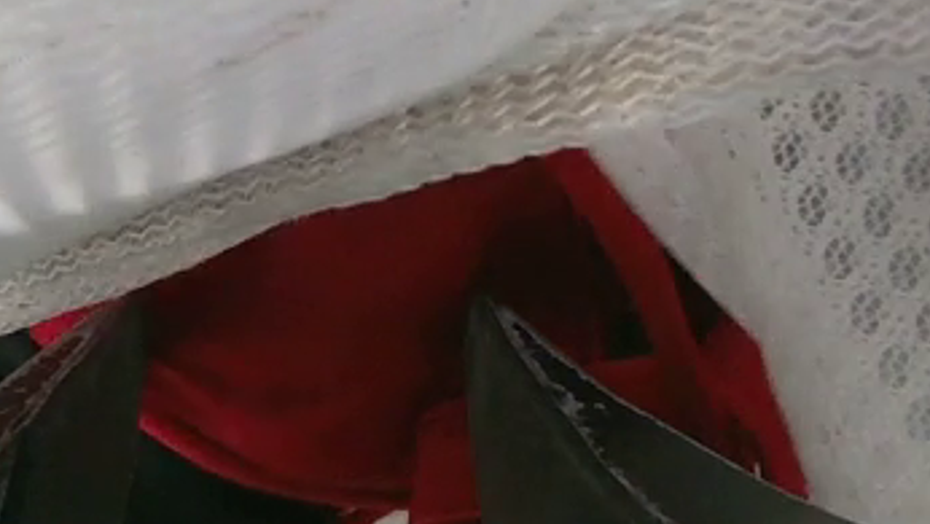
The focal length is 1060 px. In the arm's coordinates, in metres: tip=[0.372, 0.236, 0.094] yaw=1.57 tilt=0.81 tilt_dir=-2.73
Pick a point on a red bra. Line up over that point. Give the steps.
Red bra: pixel (358, 307)
Going straight down, the gripper lands at: (317, 315)
Gap right in the picture ≈ 0.005 m
Gap up in the picture ≈ 0.001 m
Picture right, in the arm's axes = (cos(yaw), sin(yaw)) = (cos(1.57), sin(1.57)) = (0.001, 1.000)
Picture up, in the arm's axes = (-sin(yaw), cos(yaw)) = (-1.000, 0.001)
Move = gap right * picture right + gap up * picture up = 0.005 * (0.001, 1.000) + 0.001 * (-1.000, 0.001) = (-0.001, 0.005) m
New position = tip + move = (0.372, 0.236) + (-0.001, 0.005) = (0.371, 0.241) m
Distance to move = sqrt((-0.001)^2 + 0.005^2) = 0.005 m
Lined up before moving (within 0.02 m)? 0.005 < 0.02, so yes
